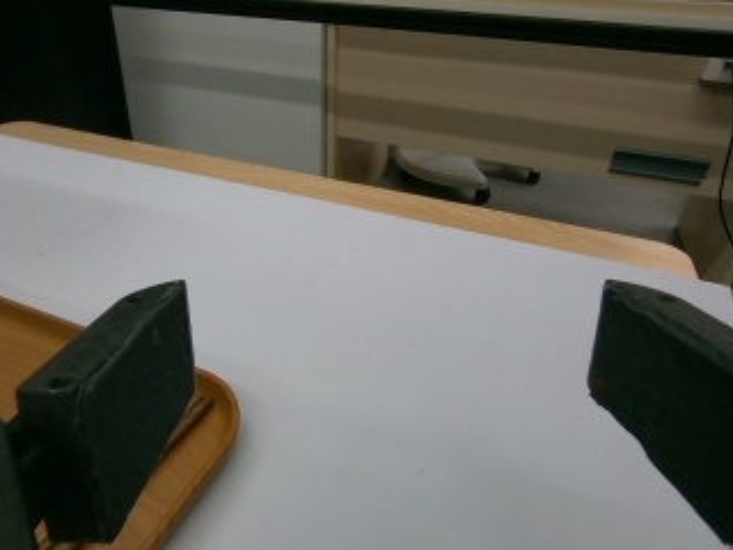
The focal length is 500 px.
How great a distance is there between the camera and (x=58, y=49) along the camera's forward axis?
124.6cm

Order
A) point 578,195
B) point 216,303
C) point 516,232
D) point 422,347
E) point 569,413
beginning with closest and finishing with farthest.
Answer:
point 569,413
point 422,347
point 216,303
point 516,232
point 578,195

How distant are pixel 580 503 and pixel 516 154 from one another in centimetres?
124.7

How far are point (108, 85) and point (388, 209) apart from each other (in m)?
1.275

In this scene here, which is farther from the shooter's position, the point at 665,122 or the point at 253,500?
the point at 665,122

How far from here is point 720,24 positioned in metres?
0.861

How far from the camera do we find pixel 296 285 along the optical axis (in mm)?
316

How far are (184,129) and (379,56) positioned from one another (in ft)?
2.346

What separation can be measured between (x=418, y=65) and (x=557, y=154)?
43.1cm

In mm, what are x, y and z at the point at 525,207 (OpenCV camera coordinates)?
(582, -248, 1842)

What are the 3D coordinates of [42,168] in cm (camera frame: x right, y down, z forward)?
(-30.8, -10.1, 45.8)

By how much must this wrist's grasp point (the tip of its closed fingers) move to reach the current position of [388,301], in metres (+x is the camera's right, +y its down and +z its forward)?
(0.008, 0.008, 0.194)

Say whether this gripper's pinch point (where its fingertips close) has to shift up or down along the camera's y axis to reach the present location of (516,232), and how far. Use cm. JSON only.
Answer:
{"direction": "up", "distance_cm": 4.5}

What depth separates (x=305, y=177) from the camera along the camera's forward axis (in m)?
0.519

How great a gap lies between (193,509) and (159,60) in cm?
166.2

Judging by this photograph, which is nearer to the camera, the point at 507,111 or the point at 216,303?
the point at 216,303

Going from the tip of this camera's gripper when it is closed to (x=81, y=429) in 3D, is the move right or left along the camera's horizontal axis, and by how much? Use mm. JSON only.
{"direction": "left", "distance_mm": 41}

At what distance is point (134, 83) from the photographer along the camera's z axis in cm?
162.0

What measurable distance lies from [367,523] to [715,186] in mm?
1336

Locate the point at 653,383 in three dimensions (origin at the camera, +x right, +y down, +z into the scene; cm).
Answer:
(4.8, 1.8, 8.5)

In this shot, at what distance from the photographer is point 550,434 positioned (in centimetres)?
22.7

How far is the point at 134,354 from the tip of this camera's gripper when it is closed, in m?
0.056

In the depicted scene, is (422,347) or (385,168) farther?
(385,168)

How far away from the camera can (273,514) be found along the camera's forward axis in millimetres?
185

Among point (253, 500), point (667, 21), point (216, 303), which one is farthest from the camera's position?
point (667, 21)

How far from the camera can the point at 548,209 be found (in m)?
1.848

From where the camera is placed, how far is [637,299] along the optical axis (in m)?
0.090
